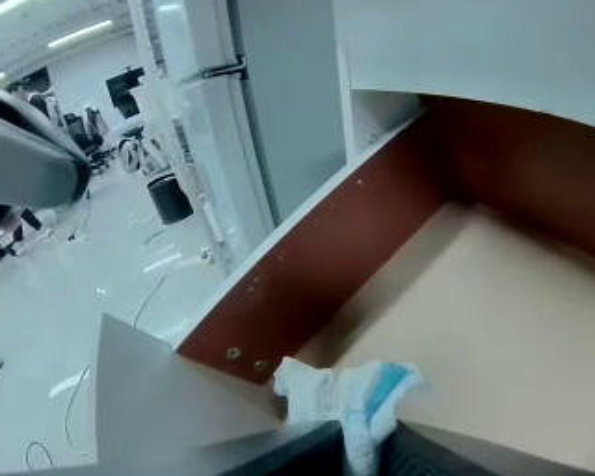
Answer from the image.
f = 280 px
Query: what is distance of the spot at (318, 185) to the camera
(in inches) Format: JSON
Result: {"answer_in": 17.7}
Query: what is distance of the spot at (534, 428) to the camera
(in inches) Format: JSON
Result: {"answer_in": 4.1}
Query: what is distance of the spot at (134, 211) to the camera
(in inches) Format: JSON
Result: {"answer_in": 77.6}
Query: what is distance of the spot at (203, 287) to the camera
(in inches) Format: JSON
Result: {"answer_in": 44.5}
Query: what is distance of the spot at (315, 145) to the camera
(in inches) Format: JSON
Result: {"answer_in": 16.6}
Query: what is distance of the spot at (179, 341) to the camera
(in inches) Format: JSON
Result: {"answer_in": 7.8}
